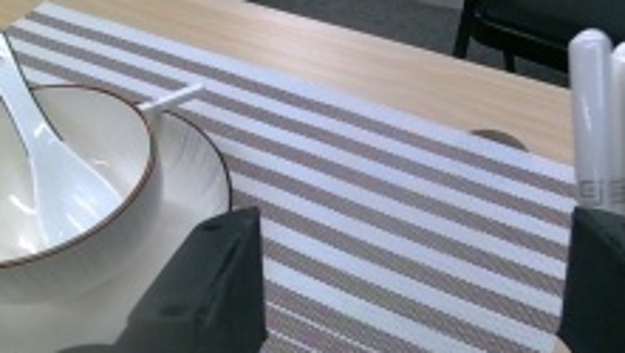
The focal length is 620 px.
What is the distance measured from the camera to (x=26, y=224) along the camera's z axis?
31.9 centimetres

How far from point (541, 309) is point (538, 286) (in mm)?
14

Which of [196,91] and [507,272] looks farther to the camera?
[196,91]

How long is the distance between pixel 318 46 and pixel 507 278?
23.3cm

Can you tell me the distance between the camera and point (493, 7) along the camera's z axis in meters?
0.898

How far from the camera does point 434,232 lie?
33.5 centimetres

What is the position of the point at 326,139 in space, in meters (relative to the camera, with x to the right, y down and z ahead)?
(0.010, -0.023, 0.392)

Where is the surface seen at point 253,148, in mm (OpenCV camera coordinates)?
(-36, -17, 391)

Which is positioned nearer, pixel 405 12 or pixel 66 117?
pixel 66 117

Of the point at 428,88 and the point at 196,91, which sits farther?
the point at 428,88

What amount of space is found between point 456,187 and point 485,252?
0.048m

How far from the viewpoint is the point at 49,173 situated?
0.318 meters

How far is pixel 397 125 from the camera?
1.300ft

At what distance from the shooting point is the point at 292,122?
0.405 m

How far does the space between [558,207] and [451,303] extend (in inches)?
3.62

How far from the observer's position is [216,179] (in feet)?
1.108

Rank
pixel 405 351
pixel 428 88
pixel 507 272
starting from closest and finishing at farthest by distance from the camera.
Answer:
pixel 405 351, pixel 507 272, pixel 428 88

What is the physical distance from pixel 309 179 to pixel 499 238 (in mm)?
116

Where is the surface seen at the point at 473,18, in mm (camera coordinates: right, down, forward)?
(245, -238, 925)

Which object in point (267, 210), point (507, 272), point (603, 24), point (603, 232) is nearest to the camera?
point (603, 232)

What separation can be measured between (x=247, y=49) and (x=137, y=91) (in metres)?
0.086

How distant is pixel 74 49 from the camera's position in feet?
1.573

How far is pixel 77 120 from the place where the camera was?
0.327 m
